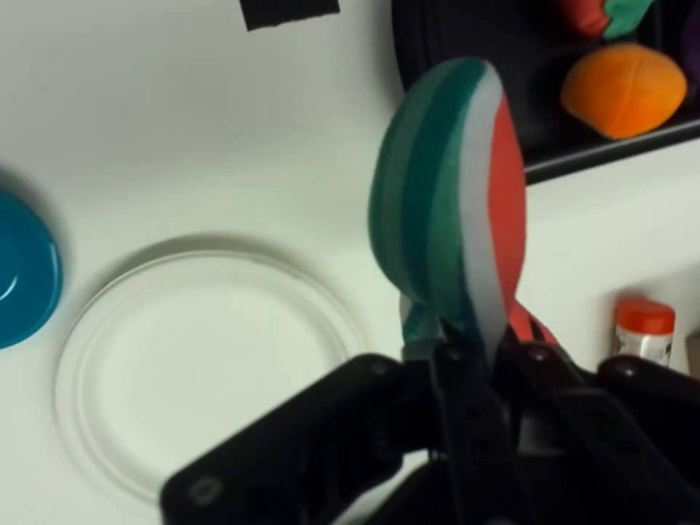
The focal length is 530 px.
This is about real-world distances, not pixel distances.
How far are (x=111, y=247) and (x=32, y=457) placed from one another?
0.463 feet

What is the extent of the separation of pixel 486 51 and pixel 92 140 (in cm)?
21.9

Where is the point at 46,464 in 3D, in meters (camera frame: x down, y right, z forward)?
(0.123, -0.184, 0.328)

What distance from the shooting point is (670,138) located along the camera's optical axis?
0.299m

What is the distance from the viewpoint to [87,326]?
0.297m

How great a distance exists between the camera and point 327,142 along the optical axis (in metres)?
0.302

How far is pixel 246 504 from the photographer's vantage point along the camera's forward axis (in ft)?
0.279

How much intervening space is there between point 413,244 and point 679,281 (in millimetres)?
303

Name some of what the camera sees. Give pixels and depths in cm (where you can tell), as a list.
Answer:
- plump orange fruit [624,91]: 27.0 cm
- black tray [422,36]: 26.8 cm
- red fruit [582,14]
- plate [208,365]: 32.3 cm

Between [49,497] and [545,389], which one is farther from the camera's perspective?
[49,497]

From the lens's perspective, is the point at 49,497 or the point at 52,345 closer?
the point at 52,345

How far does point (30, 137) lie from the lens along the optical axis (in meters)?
0.279

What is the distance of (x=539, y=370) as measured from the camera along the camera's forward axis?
119 mm

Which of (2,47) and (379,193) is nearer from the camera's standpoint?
(379,193)

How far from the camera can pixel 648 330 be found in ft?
1.086

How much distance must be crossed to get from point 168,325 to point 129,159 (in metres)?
0.095

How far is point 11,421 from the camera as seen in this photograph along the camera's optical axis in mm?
318

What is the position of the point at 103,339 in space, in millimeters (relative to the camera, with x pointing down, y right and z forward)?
(43, -138, 302)
